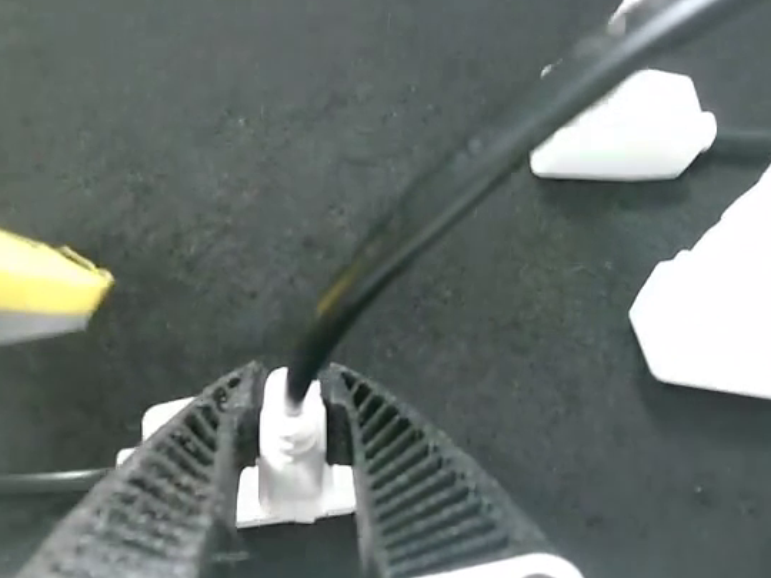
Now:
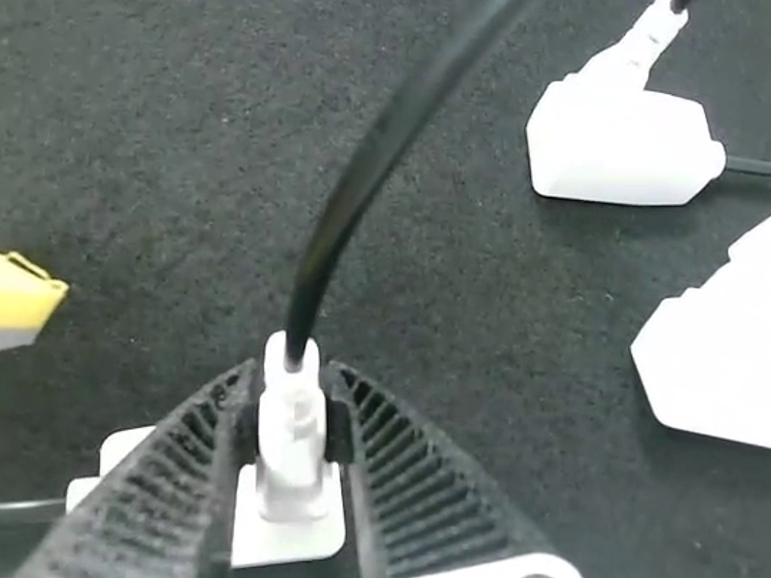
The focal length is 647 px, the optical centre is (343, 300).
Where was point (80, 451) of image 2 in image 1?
[124, 426]
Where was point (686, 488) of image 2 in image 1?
[686, 439]
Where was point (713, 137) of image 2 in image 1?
[703, 108]
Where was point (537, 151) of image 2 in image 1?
hidden
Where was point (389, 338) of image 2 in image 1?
[401, 313]
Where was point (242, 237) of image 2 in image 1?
[262, 228]
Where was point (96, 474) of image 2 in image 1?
[142, 444]
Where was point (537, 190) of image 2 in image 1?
[536, 173]
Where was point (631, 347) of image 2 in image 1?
[629, 312]
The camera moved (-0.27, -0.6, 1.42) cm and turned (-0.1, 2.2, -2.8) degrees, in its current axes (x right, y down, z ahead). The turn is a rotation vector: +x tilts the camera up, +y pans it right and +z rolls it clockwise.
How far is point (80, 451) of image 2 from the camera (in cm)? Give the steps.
Same point in image 1: (124, 426)
Lens distortion: small
Without the rotation = (124, 426) rotated by (0.1, -2.2, 2.8) degrees = (90, 415)
Parallax in y = 415 - 451 = -36 px
Pixels from centre = 415 - 300 = 115 px
Depth = (focal length * move down - pixels from centre * move ahead) / parallax = (647 * (-0.6) - 115 * 1.42) / (-36) = (-388.2 - 163.3) / (-36) = -551.5 / (-36) = 15.3 cm
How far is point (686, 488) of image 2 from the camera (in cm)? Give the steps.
Same point in image 1: (686, 439)
Lens distortion: small
Without the rotation = (686, 439) rotated by (0.1, -2.2, 2.8) degrees = (648, 451)
Parallax in x = 648 - 686 = -38 px
Pixels from centre = 648 - 343 = 305 px
Depth = (focal length * move right - pixels from centre * move ahead) / parallax = (647 * (-0.27) - 305 * 1.42) / (-38) = (-174.69 - 433.1) / (-38) = -607.79 / (-38) = 16.0 cm
